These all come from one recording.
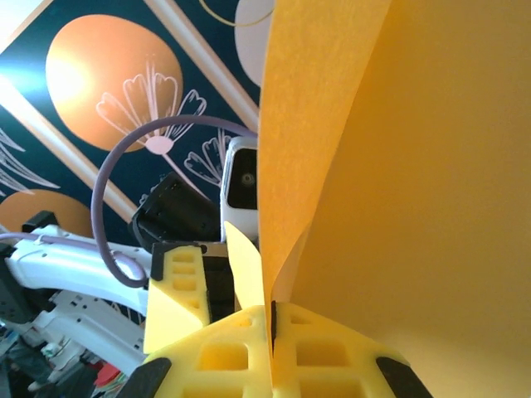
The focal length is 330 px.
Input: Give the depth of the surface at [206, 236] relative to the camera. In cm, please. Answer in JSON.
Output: {"estimate_cm": 27.8}
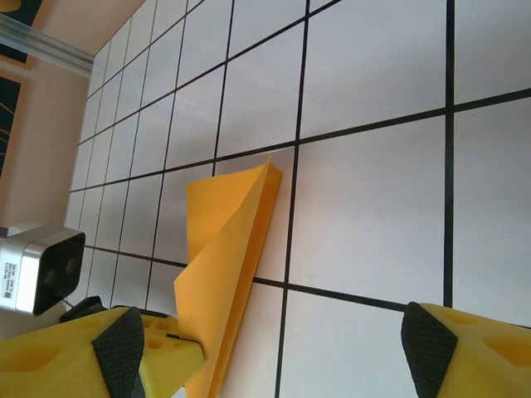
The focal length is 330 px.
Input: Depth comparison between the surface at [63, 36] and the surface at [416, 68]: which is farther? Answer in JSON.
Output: {"estimate": "surface at [63, 36]"}
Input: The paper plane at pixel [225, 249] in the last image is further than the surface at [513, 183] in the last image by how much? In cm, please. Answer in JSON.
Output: {"estimate_cm": 6.6}
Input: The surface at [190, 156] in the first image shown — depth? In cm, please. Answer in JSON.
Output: {"estimate_cm": 70.0}
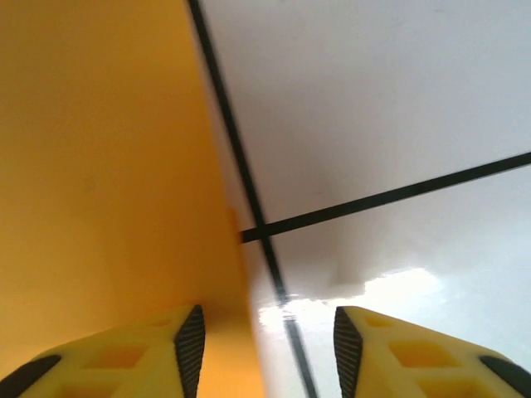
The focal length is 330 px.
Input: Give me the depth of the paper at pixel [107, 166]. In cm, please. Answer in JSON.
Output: {"estimate_cm": 9.5}
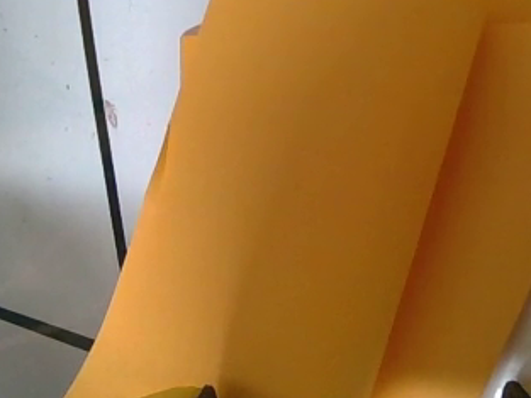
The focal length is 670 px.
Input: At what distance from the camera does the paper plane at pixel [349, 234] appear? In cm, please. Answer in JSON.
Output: {"estimate_cm": 8.8}
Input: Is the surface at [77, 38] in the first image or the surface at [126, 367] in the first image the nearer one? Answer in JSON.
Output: {"estimate": "surface at [126, 367] in the first image"}
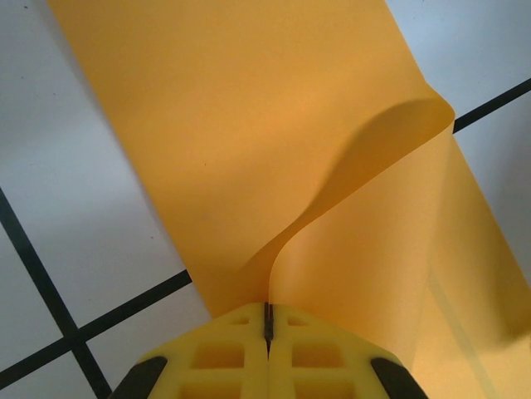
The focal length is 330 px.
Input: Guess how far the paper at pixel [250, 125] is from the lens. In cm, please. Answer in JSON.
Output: {"estimate_cm": 9.9}
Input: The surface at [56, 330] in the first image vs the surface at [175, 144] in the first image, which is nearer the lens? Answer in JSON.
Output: {"estimate": "surface at [56, 330] in the first image"}
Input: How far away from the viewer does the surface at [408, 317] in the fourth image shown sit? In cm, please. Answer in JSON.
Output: {"estimate_cm": 9.2}
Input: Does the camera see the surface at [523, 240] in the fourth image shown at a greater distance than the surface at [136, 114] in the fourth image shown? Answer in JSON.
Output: {"estimate": false}
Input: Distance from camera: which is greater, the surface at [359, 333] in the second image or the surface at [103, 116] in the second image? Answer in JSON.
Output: {"estimate": "surface at [103, 116] in the second image"}
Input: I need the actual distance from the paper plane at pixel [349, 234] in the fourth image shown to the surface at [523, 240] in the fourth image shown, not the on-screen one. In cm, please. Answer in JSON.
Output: {"estimate_cm": 2.2}
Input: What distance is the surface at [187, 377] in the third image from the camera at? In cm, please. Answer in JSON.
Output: {"estimate_cm": 8.5}
